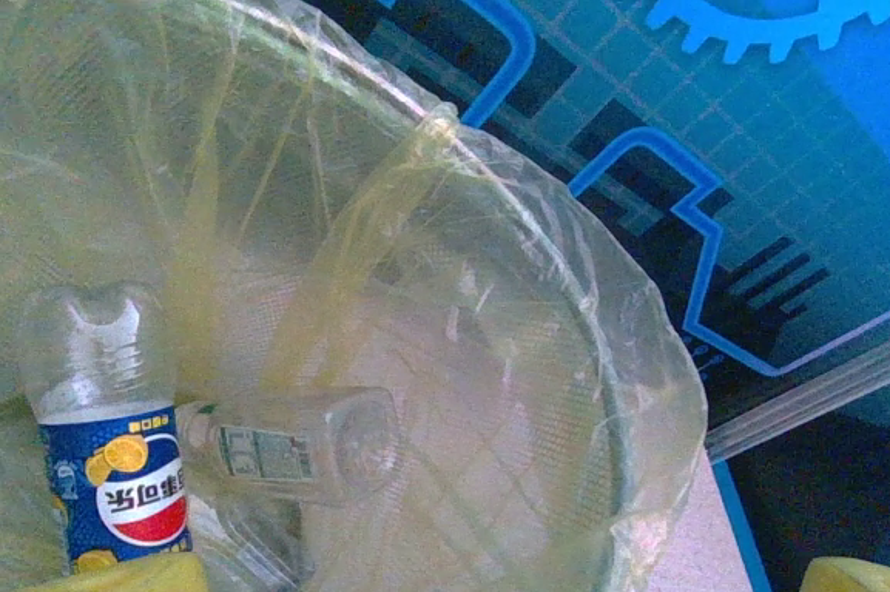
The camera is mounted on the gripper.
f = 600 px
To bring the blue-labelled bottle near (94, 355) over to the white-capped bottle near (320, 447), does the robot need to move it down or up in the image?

down

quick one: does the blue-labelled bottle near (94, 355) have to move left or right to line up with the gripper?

right

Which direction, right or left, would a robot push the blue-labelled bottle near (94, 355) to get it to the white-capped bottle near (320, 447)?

right

